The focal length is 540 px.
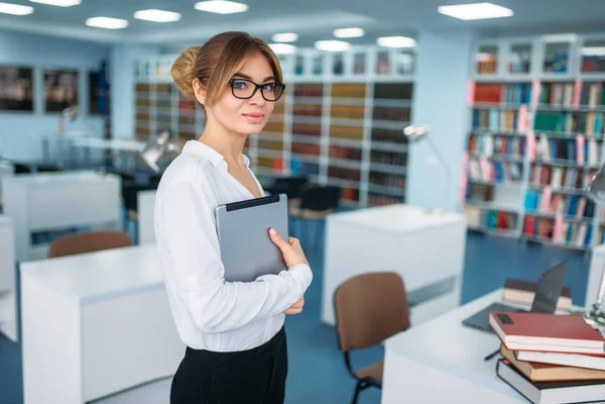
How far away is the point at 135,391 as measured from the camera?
7.65 ft

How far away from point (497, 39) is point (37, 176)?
5.89 m

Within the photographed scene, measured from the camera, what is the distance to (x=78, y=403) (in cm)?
215

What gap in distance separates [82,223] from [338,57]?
5.42m

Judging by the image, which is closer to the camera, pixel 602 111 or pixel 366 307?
pixel 366 307

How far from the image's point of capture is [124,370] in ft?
7.43

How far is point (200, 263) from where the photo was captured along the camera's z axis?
104cm

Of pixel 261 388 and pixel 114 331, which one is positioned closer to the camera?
pixel 261 388

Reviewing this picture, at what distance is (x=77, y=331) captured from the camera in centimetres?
211

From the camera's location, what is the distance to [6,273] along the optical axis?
359cm

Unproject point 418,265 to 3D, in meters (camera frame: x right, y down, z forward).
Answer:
(0.84, 0.46, 3.92)

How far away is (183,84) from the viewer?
1209 millimetres

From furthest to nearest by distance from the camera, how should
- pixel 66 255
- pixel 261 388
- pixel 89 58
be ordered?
pixel 89 58 > pixel 66 255 > pixel 261 388

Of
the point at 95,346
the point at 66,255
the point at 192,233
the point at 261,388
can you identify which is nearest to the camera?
the point at 192,233

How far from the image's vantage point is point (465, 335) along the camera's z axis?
1947mm

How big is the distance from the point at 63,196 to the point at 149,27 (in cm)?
503

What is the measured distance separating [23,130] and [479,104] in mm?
9775

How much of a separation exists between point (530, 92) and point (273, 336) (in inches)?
263

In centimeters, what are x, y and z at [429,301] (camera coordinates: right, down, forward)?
(94, 74, 401)

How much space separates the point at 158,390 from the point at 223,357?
1346mm

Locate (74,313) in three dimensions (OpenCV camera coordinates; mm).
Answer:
(-892, 435, 2109)

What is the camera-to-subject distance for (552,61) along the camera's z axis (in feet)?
22.6

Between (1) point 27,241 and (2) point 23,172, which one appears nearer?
(1) point 27,241
